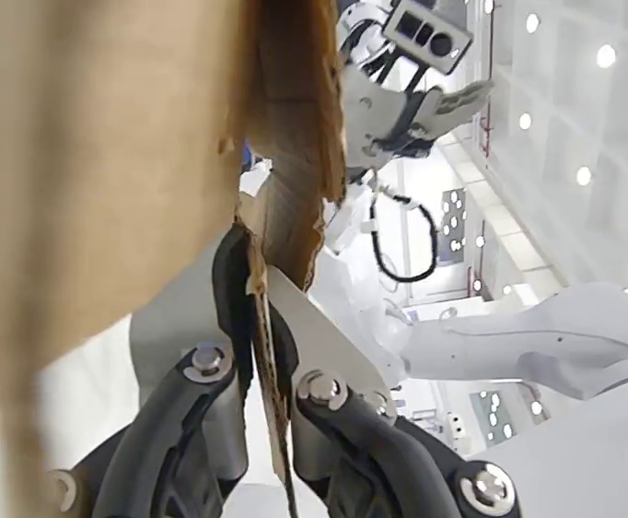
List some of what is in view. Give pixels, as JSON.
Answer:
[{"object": "carton", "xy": [111, 67]}]

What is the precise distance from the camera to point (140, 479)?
0.066 meters

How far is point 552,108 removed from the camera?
6799mm

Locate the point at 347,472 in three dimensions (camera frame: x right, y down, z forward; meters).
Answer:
(0.006, 0.038, 0.079)

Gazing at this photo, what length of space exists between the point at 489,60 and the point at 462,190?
2.300 m

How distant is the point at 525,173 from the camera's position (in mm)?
7645

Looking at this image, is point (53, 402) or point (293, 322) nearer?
point (293, 322)

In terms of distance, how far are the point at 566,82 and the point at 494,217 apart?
2.164m

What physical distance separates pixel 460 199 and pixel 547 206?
134.8cm

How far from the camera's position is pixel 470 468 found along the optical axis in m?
0.078

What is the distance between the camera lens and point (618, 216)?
622.5cm

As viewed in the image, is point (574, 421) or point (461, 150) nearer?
point (574, 421)

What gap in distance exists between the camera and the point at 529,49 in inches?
272.04

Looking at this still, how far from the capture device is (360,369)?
0.091 meters

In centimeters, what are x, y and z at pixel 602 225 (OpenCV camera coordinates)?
(416.5, -48.6, 657.5)

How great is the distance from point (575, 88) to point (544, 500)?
7.425m

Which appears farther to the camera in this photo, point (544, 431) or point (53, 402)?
point (544, 431)

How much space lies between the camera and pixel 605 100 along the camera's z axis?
5.944 metres
